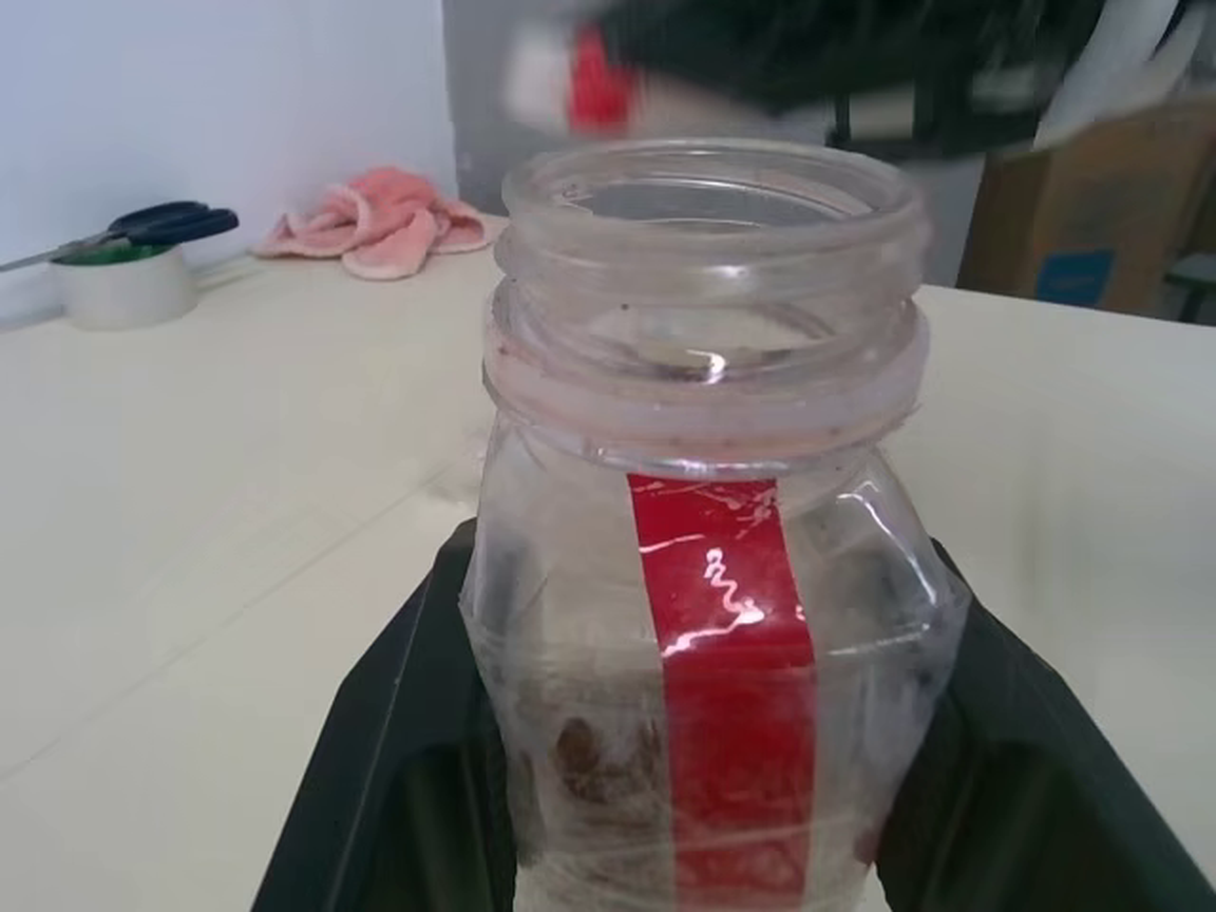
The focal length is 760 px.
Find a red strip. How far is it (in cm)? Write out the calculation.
Pixel: (732, 631)
Opposite edges: (666, 697), (811, 680)
Span in pixels = sqrt((811 - 666)^2 + (697 - 680)^2) = 146 px
Real span: about 1.1 cm
Depth = focal length * real span / span in pixels = 760 * 1.1 / 146 = 5.7 cm
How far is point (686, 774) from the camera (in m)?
0.061
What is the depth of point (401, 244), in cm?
64.8
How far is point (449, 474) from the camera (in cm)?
36.9
